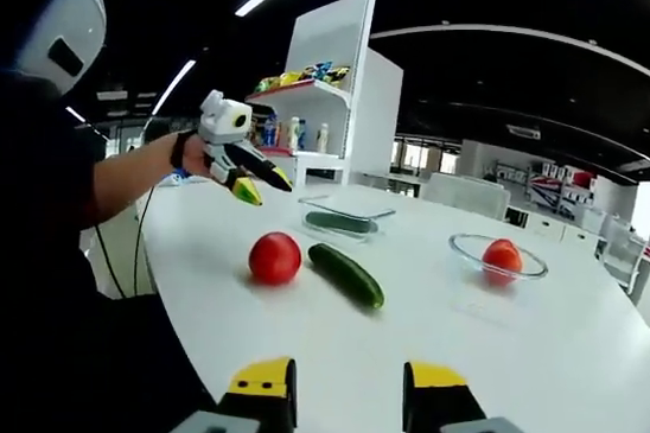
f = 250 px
gripper opening for the dark green cucumber at 335,265: 1.6 in
nearer the camera, the bowl at 475,243 or the red tomato at 274,255: the red tomato
the dark green cucumber at 335,265 distance from lens: 13.4 in
